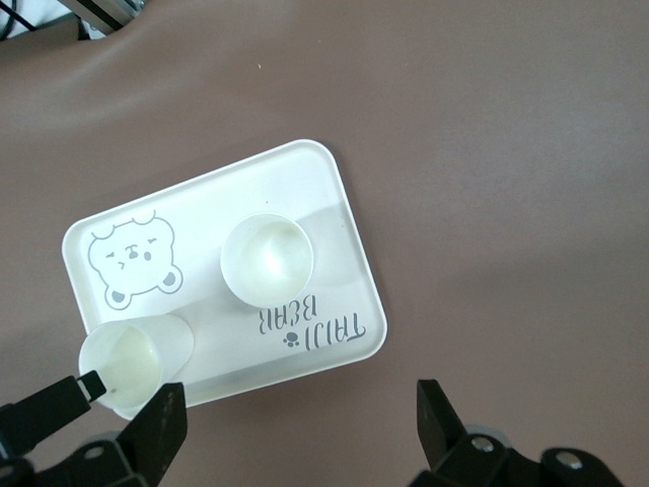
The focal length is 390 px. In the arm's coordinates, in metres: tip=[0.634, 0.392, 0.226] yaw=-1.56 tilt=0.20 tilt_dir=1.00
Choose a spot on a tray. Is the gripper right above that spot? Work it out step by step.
Tray: pixel (248, 347)
Where the gripper would land: (351, 303)
Offset right in the picture ≈ -0.106 m
Offset up in the picture ≈ -0.047 m
Picture right, in the arm's axes = (cos(yaw), sin(yaw)) = (cos(-1.56), sin(-1.56)) = (0.011, -1.000)
Picture up, in the arm's axes = (-sin(yaw), cos(yaw)) = (1.000, 0.011)
Move = offset right × picture right + offset up × picture up = -0.106 × (0.011, -1.000) + (-0.047) × (1.000, 0.011) = (-0.048, 0.105) m
Goal = tip + move = (0.634, 0.392) + (-0.048, 0.105) = (0.586, 0.497) m
Distance to move = √((-0.048)² + 0.105²) = 0.115 m
Lined up (within 0.02 m)? 0.115 ≥ 0.02, so no
